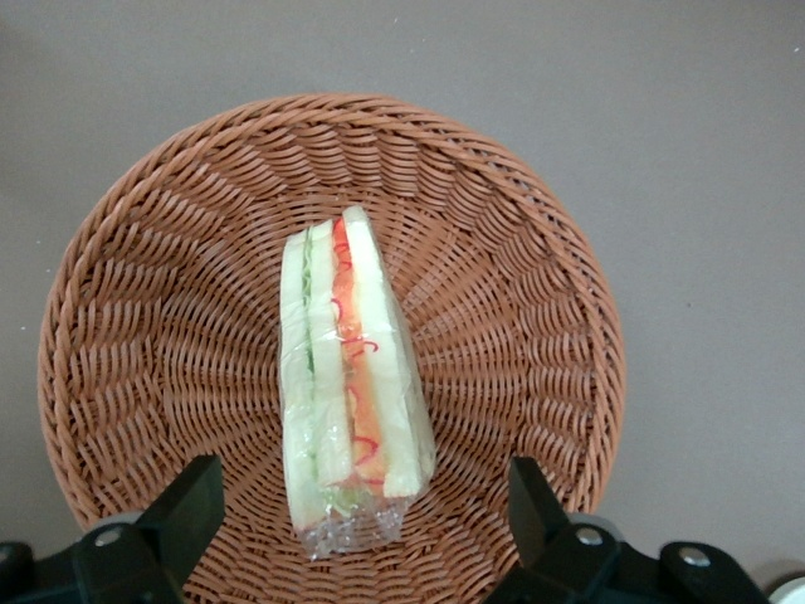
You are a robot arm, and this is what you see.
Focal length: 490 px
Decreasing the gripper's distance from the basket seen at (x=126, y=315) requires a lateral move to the left.
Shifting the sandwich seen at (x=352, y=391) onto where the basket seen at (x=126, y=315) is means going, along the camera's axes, 132 mm to the left, 29 mm up and 75 mm forward.
